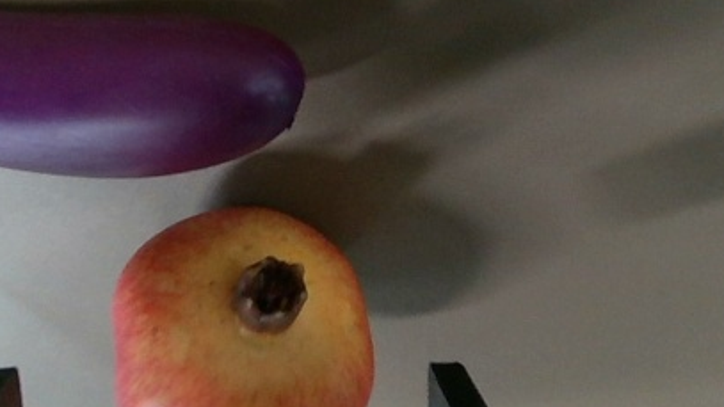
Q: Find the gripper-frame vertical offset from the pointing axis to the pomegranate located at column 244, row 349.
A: Jog 0.6 cm up.
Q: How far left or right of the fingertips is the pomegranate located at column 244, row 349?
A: About 0.4 cm right.
